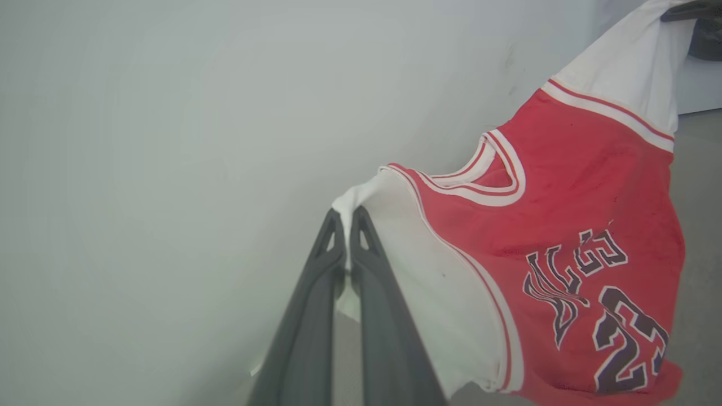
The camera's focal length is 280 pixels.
So is the spot at (56, 315) further from the camera than 60 cm, would you say? Return JSON. Answer: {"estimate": false}
How far off is the spot at (56, 301) from whoever took this picture? Give it in cm. Return JSON. Answer: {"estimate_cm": 35.7}
For the log: distance between the spot at (56, 315) and the spot at (56, 301)? Give it in cm. Return JSON. Answer: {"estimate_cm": 2.8}
